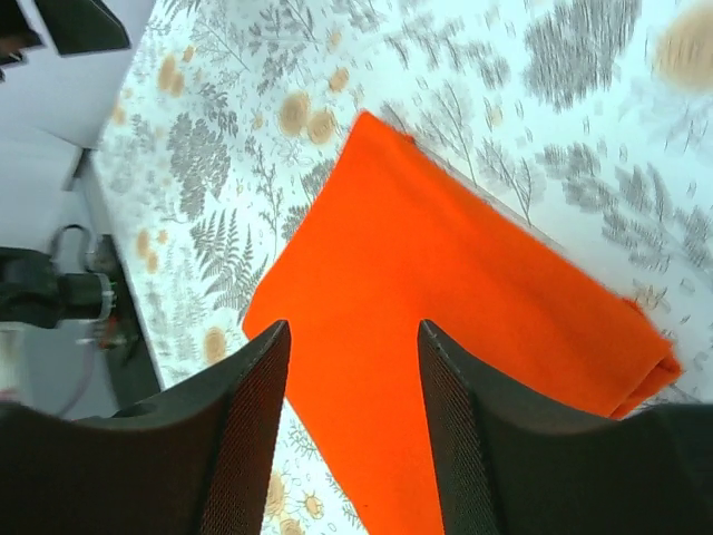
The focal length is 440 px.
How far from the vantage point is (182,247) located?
497mm

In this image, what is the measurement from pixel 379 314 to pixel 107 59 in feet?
2.086

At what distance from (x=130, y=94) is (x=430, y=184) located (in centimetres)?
55.8

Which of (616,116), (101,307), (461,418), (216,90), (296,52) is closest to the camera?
(461,418)

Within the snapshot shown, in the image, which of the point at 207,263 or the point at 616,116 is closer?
the point at 616,116

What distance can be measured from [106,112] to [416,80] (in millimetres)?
613

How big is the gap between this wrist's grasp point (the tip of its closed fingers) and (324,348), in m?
0.164

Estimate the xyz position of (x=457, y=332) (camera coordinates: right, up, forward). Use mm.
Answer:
(57, -34, 249)

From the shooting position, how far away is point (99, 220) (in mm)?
670

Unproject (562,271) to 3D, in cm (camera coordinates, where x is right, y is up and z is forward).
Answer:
(10.2, 0.1, 21.6)

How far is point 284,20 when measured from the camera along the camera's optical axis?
40.3 cm

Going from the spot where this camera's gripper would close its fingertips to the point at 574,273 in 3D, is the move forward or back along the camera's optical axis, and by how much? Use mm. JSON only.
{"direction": "forward", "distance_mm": 64}

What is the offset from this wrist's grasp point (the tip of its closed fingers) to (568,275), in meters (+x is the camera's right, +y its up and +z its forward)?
(0.105, 0.017, 0.064)

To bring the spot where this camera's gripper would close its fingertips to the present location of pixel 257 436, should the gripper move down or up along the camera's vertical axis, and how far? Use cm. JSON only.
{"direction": "down", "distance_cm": 1.8}

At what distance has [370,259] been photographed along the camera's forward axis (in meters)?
0.291

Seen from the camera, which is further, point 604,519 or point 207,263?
point 207,263

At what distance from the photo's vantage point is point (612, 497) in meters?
0.040

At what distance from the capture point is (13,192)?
2.390 feet

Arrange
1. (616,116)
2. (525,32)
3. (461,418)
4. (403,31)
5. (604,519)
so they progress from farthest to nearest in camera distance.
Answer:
(403,31) → (525,32) → (616,116) → (461,418) → (604,519)

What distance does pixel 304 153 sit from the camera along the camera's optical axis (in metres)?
0.372

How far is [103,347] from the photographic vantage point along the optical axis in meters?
0.611

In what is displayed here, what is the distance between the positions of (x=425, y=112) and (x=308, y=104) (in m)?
0.123

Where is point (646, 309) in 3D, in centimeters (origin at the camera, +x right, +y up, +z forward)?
(13.8, -1.8, 20.6)

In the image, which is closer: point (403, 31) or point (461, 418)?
point (461, 418)

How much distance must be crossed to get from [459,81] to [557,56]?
0.197 ft

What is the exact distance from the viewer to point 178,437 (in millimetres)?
57

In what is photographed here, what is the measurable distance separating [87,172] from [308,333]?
0.617 m
